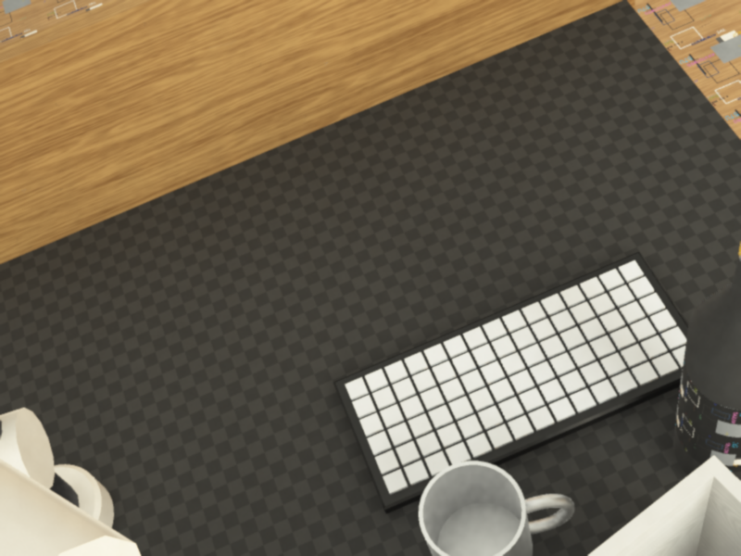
<question>Does the mug at [483, 512] fall at a range of less than 43 centimeters from the camera?</question>
<answer>Nope.</answer>
<question>What depth does the camera see the spot at pixel [682, 461] at? (Unit: centimetres) Digits only.</question>
<answer>83.6</answer>
<question>Does the spot at pixel [643, 398] lie farther from the camera than the spot at pixel [175, 114]?</question>
<answer>Nope.</answer>
<question>Okay, how far behind the spot at pixel [424, 523] does the spot at pixel [553, 299] sit? (Unit: centimetres) Digits only.</question>
<answer>15.1</answer>
<question>How far does the mug at [483, 512] sit from the spot at pixel [682, 461]? (Unit: centimetres) Digits only.</question>
<answer>16.4</answer>
